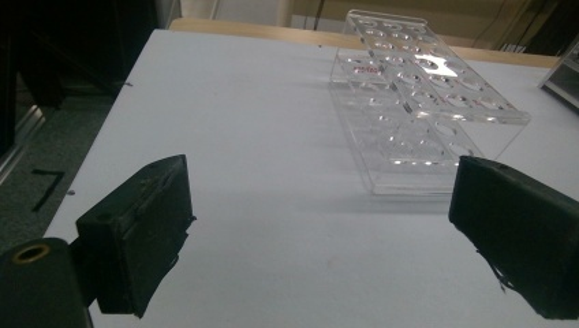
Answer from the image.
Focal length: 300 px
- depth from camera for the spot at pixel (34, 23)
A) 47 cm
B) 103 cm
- B
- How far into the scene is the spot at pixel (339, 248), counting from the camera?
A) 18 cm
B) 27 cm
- A
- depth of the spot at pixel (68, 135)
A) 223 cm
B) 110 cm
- B
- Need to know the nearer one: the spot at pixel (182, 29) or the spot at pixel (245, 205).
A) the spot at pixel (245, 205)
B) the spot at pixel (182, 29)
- A
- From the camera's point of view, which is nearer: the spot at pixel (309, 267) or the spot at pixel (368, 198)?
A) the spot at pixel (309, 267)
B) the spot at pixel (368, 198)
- A
